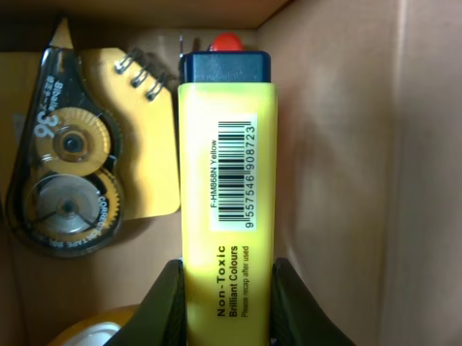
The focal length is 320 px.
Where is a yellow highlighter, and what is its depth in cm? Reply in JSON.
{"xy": [227, 90], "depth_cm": 7.2}
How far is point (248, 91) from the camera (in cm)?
7.2
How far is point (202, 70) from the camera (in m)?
0.073
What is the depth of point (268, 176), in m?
0.076
